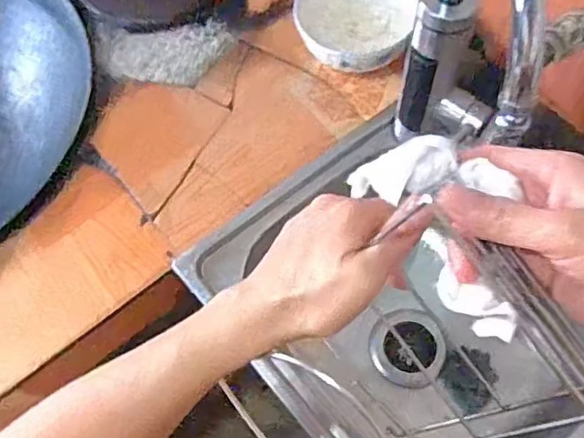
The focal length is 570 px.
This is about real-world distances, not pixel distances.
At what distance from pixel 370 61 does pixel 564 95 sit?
0.23 m

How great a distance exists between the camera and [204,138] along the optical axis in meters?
0.74

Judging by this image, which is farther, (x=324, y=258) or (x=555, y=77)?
(x=555, y=77)

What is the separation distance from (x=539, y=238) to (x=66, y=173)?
60.6 centimetres

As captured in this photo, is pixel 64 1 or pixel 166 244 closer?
pixel 166 244

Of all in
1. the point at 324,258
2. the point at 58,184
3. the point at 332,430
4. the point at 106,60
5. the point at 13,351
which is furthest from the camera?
the point at 106,60

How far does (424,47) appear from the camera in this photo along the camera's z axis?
563 millimetres

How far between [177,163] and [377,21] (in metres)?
0.31

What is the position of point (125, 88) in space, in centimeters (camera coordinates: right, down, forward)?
(-21.8, -16.9, 77.6)

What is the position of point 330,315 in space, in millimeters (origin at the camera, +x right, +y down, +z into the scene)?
(22, 54, 315)

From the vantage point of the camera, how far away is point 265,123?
73.8 cm

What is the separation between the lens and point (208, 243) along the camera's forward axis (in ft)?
2.10

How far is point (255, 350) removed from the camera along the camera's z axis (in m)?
0.33

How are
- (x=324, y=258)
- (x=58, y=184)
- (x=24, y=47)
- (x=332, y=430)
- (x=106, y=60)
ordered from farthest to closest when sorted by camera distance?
(x=24, y=47)
(x=106, y=60)
(x=58, y=184)
(x=332, y=430)
(x=324, y=258)

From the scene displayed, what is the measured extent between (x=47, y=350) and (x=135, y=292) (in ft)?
0.37

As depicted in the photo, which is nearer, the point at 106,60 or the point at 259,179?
the point at 259,179

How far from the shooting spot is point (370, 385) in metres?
0.74

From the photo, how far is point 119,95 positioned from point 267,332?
544 mm

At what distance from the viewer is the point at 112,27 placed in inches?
32.03

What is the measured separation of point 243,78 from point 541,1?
47.1 centimetres

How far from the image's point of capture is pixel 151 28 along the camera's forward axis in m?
0.81

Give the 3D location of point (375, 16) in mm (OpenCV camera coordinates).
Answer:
(108, -257, 752)

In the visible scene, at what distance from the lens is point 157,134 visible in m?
0.74
